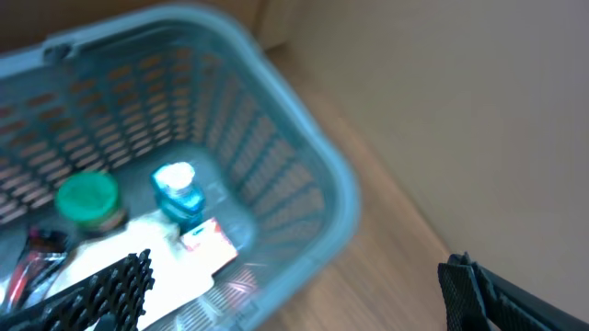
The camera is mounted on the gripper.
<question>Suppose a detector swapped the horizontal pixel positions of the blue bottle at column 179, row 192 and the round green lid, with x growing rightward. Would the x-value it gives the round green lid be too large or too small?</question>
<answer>too large</answer>
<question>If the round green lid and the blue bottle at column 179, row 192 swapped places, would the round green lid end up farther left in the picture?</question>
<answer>no</answer>
